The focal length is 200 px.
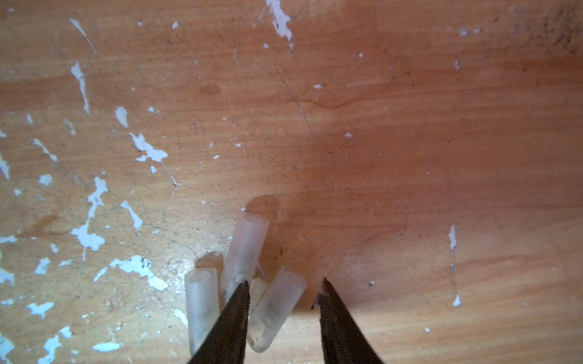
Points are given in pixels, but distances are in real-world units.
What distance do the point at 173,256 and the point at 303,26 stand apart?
12.8 centimetres

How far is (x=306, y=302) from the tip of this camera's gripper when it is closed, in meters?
0.024

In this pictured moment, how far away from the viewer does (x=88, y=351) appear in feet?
0.371

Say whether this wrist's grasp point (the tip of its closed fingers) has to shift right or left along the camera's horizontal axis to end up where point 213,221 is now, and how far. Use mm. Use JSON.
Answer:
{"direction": "left", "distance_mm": 36}

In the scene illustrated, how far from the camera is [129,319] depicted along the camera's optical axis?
0.365 feet

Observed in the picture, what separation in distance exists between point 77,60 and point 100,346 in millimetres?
142

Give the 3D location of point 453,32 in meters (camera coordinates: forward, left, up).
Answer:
(0.099, -0.082, 0.066)

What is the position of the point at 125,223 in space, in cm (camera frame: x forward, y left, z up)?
(10.7, 8.3, -2.3)

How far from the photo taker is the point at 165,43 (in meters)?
0.100

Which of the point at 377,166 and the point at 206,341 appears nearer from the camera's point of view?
the point at 206,341

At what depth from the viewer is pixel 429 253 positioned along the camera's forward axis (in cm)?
10.8

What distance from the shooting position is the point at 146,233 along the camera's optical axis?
0.353 feet

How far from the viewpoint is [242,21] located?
0.324ft

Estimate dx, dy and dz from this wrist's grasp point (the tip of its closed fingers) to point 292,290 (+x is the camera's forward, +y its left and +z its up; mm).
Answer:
(15, -5, -7)

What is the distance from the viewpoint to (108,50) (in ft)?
0.329

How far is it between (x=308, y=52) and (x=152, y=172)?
0.317 feet

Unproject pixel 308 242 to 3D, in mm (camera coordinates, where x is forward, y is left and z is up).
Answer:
(107, -12, -33)

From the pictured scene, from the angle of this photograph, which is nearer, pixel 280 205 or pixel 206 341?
pixel 206 341

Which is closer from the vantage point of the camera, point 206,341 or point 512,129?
point 206,341

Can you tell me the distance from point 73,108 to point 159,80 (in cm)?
4.6

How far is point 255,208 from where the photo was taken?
0.106 metres

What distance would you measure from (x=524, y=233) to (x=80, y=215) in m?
0.233

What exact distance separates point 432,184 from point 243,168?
9.7 centimetres

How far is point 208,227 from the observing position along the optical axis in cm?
10.7

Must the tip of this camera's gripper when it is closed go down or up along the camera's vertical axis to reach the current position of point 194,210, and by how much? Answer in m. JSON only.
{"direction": "up", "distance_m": 0.034}
